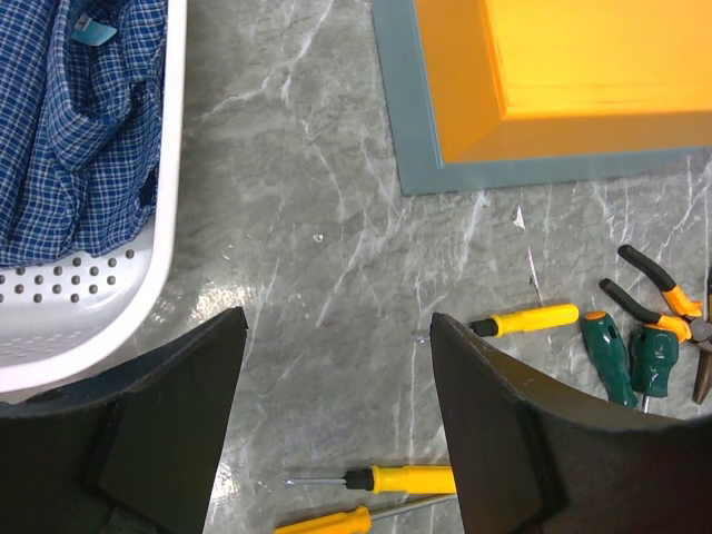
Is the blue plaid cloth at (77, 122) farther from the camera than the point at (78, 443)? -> yes
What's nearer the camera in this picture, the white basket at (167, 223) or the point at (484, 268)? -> the white basket at (167, 223)
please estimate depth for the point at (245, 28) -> 33.4 cm
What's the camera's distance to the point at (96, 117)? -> 23.8 cm
